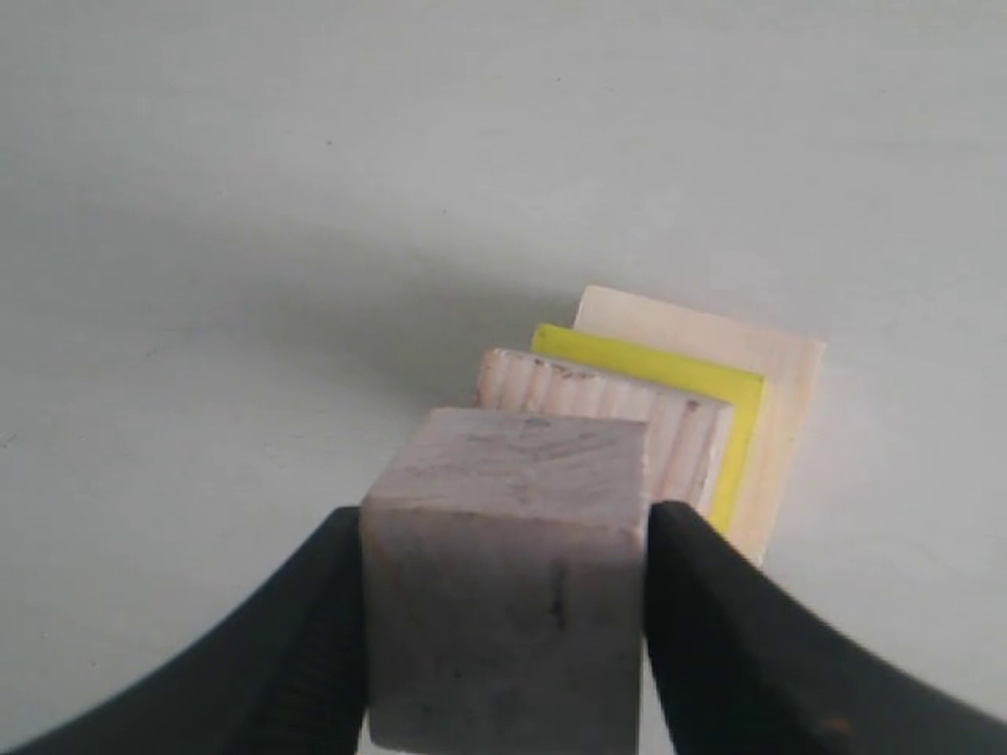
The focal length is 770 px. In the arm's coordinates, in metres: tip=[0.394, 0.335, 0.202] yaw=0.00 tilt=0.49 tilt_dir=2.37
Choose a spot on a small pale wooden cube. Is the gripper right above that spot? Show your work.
Small pale wooden cube: pixel (505, 519)
Spot straight below the gripper: (511, 565)
Offset right in the image ≈ 0.006 m
Offset up in the image ≈ 0.013 m
Image right, in the arm's axes = (cos(yaw), sin(yaw)) = (cos(0.00), sin(0.00)) = (1.000, 0.000)
Image up, in the arm's axes = (-sin(yaw), cos(yaw)) = (0.000, 1.000)
Move = offset right * image right + offset up * image up = 0.006 * (1.000, 0.000) + 0.013 * (0.000, 1.000) = (0.006, 0.013) m
Target = tip + move = (0.394, 0.335) + (0.006, 0.013) = (0.400, 0.348) m
Length of the move = sqrt(0.006^2 + 0.013^2) = 0.014 m
Lined up (within 0.02 m)? 0.014 < 0.02, so yes
